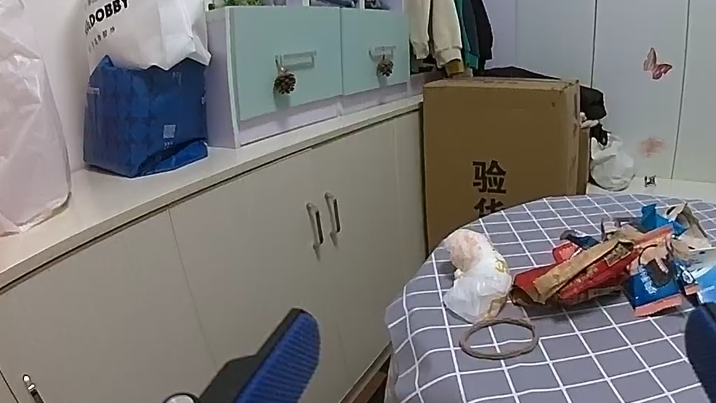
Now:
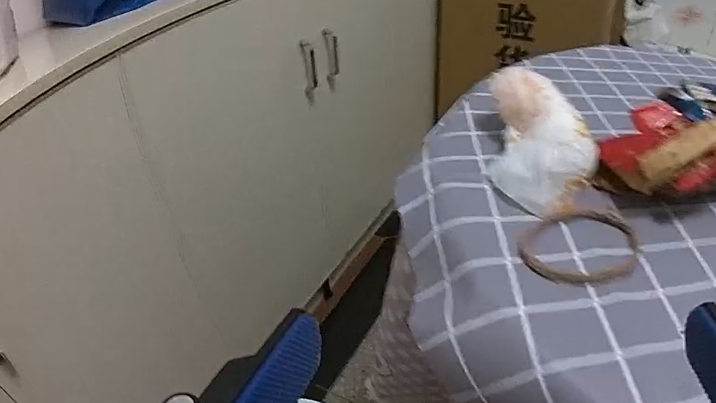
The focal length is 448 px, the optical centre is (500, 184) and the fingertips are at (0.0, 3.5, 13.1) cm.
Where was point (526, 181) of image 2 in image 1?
[466, 303]
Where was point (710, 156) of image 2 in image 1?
[583, 274]
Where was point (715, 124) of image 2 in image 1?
[588, 252]
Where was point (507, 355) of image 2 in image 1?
[449, 399]
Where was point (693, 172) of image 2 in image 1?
[572, 286]
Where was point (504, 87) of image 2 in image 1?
[453, 244]
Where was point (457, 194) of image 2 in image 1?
[424, 314]
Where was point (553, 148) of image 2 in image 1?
[482, 281]
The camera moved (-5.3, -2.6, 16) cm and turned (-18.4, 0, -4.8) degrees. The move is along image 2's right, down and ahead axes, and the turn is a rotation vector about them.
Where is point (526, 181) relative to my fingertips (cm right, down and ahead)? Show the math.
Match in image 1: (466, 303)
Lens distortion: small
With the camera's turn undone = (466, 303) rotated by (18.4, 0, 4.8) degrees = (463, 153)
Parallax in x = 463 - 526 = -63 px
Pixels from centre = 463 - 500 = -37 px
Depth = (focal length * move right - pixels from centre * move ahead) / parallax = (448 * (-5.3) - (-37) * 16) / (-63) = (-2374.4 - (-592)) / (-63) = -1782.4 / (-63) = 28.3 cm
Right of the camera = (x - centre x) * depth / focal length = (526 - 500) * 28.3 / 448 = 1.6 cm
Down from the camera = (y - centre y) * depth / focal length = (181 - 184) * 28.3 / 448 = -0.2 cm
Offset = (right, down, depth) - fingertips = (1.6, -0.2, 28.3) - (0.0, 3.5, 13.1) = (1.6, -3.7, 15.2) cm
Between the fingers? no
